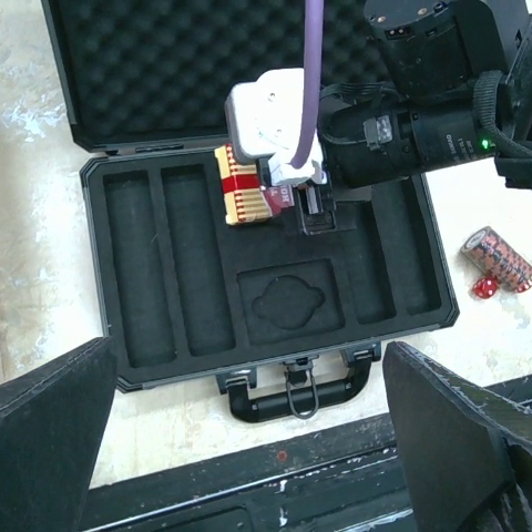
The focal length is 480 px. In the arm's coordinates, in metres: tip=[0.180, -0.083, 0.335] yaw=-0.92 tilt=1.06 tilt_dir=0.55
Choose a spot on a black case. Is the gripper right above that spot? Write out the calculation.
Black case: at (227, 298)
Going straight down, the gripper lands at: (203, 360)
Offset right in the image ≈ 0.019 m
Offset up in the image ≈ 0.055 m
Image right, in the arm's axes = (cos(yaw), sin(yaw)) = (cos(-0.92), sin(-0.92)) = (0.606, -0.796)
Image up, in the arm's axes = (-sin(yaw), cos(yaw)) = (0.796, 0.606)
Move = offset right · image right + offset up · image up = 0.019 · (0.606, -0.796) + 0.055 · (0.796, 0.606) = (0.055, 0.018) m
Target = tip + move = (0.180, -0.083) + (0.055, 0.018) = (0.235, -0.065) m
Length of the move = √(0.055² + 0.018²) = 0.058 m
Lined up (within 0.02 m)? 0.058 ≥ 0.02, so no
